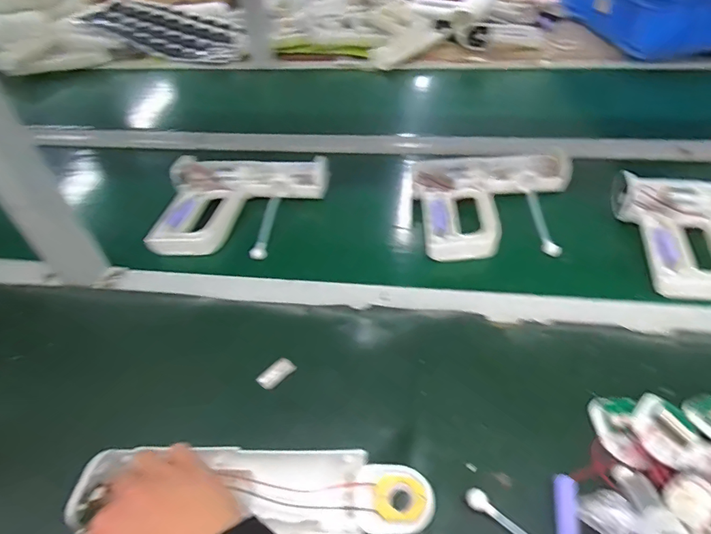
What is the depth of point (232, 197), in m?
0.618
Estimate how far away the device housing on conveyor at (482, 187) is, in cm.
61.0
